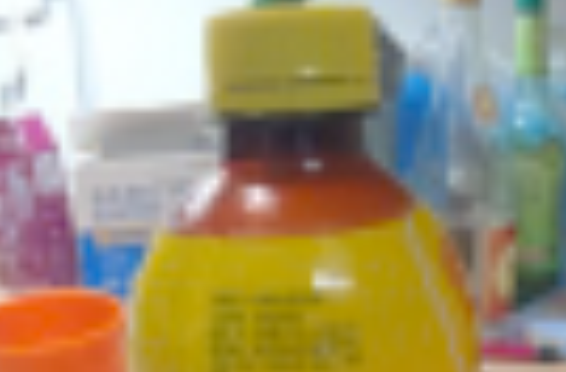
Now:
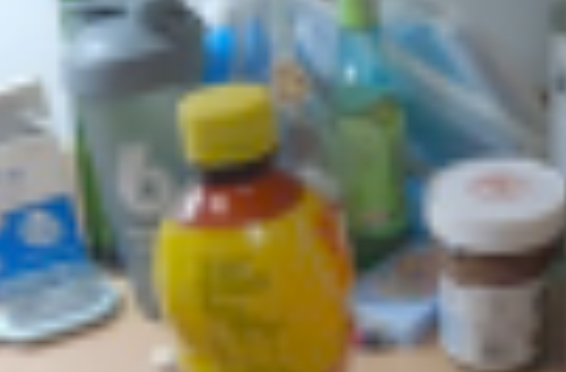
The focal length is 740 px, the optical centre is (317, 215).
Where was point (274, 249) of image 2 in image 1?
moved
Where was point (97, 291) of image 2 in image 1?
hidden
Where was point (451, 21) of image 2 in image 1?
out of view
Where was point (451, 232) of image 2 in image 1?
out of view
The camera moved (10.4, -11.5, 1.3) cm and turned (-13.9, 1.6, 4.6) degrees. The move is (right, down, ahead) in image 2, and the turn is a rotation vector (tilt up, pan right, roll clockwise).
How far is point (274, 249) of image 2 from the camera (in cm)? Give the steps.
In image 1: it moved, so can't triangulate
Depth by eye ≈ 21.7 cm
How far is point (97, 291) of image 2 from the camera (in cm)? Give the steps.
In image 1: hidden, so can't triangulate
Depth by eye ≈ 53.8 cm
